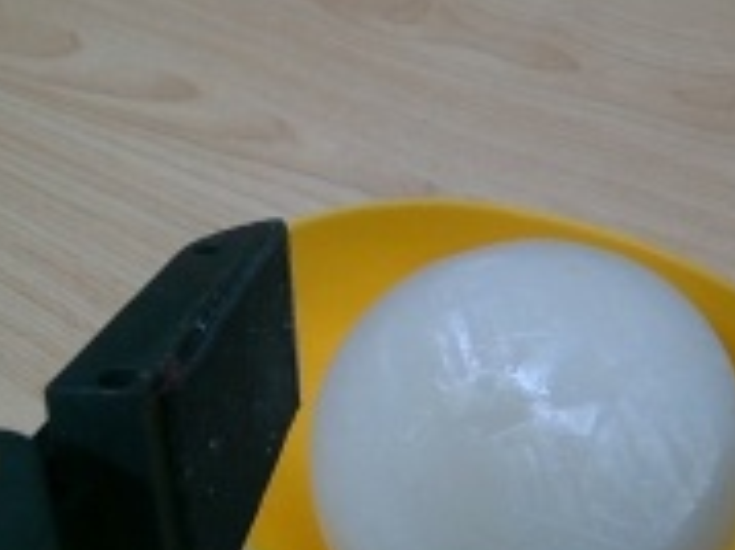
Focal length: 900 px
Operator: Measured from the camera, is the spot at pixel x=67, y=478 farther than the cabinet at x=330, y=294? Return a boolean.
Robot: I'd need a view that shows the cabinet, and this one doesn't.
